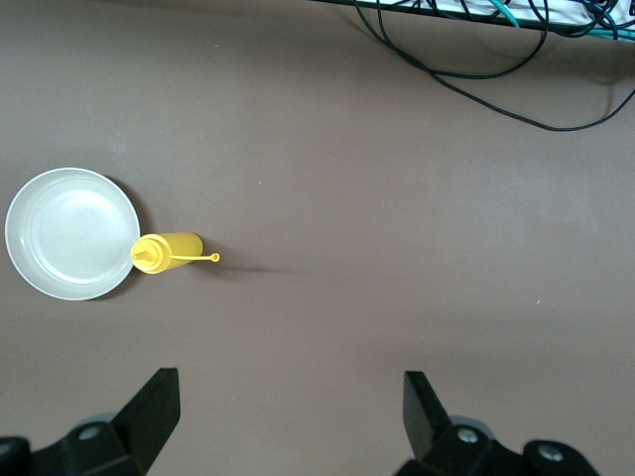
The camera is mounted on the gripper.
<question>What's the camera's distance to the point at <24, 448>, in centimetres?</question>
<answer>10.6 centimeters.</answer>
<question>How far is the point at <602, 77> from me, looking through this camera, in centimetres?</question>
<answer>59.4 centimeters.</answer>
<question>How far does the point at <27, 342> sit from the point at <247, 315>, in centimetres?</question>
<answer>35.1 centimeters.</answer>
